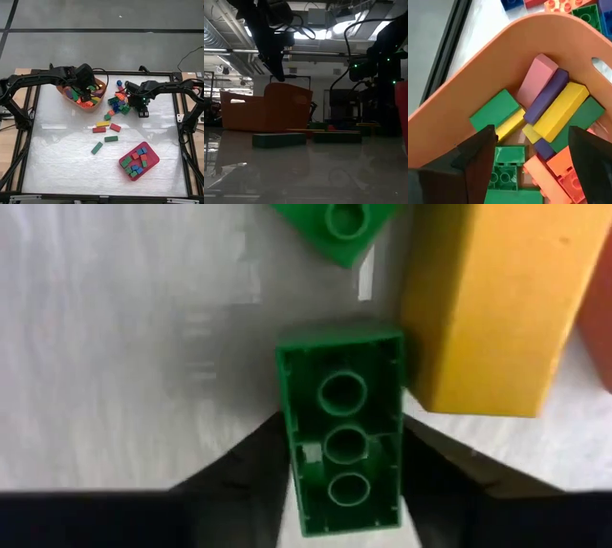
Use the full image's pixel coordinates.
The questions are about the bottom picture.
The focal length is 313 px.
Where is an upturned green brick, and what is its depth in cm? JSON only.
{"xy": [344, 439], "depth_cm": 8.6}
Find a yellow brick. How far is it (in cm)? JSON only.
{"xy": [497, 299], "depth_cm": 6.4}
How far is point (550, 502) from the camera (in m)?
0.044
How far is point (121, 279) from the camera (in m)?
0.088
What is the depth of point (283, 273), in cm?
9.0
